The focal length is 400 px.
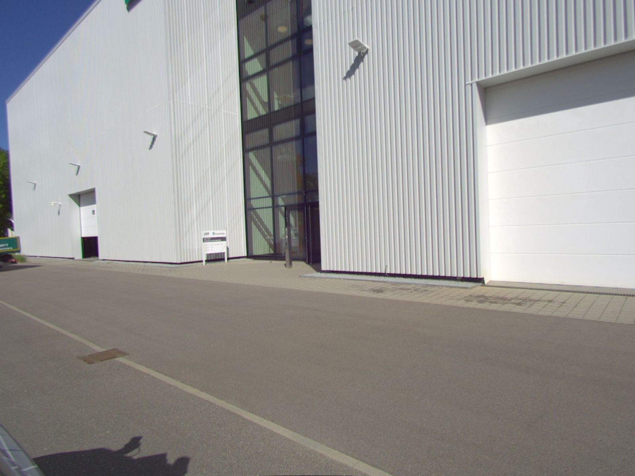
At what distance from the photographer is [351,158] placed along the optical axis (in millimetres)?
10976

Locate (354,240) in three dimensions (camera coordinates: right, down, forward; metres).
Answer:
(1.03, 0.06, 11.04)

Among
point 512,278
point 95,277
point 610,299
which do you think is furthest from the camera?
point 95,277

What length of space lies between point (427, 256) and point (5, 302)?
1127cm

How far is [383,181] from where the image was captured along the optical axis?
10346 mm

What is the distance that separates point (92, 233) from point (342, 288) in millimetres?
22463

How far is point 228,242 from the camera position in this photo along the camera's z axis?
19.6m

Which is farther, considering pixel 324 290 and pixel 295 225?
pixel 295 225

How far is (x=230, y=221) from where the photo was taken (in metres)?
19.6

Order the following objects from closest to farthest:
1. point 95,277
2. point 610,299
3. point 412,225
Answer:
1. point 610,299
2. point 412,225
3. point 95,277

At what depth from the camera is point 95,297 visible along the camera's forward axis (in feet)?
35.3

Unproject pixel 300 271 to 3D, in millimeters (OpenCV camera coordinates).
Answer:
(-589, 1161, 13928)

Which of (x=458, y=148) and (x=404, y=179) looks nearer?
(x=458, y=148)

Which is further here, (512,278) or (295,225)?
(295,225)

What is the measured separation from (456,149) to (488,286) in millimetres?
3078

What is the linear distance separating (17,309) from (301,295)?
685 cm

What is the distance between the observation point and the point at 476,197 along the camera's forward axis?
8822 mm

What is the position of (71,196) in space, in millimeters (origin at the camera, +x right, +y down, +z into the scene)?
(-16726, -2744, 26634)

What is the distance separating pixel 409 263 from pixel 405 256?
187mm

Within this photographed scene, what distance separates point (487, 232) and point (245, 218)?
13.5 metres

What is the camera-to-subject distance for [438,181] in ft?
30.6

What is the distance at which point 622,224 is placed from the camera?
7.66 m

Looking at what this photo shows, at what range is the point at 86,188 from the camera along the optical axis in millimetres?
24466
